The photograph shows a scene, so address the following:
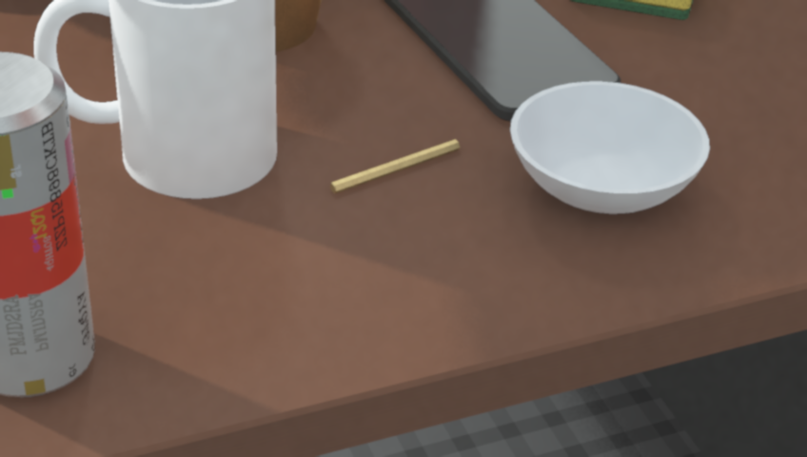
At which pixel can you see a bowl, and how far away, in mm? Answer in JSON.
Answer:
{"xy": [608, 145], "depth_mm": 778}

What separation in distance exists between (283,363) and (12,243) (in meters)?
0.130

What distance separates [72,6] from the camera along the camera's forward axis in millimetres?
709

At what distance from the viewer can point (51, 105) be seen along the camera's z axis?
56.1cm

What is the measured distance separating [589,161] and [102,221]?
0.237m

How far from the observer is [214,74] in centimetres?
70.1

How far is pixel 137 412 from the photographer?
62.5 centimetres

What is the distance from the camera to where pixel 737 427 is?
5.338 feet

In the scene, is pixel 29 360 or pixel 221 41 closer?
pixel 29 360

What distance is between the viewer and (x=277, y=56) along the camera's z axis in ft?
2.766

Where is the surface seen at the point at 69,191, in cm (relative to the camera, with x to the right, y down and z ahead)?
(-12.5, -1.4, 58.8)

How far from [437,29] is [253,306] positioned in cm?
24.1

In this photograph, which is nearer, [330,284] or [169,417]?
[169,417]

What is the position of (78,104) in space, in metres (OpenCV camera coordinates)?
(-0.154, -0.059, 0.743)

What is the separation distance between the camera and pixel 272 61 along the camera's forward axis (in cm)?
73.0

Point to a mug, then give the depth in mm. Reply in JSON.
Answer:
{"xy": [184, 89], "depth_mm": 703}

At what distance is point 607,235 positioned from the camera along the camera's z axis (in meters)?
0.728

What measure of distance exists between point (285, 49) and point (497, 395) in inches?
10.53
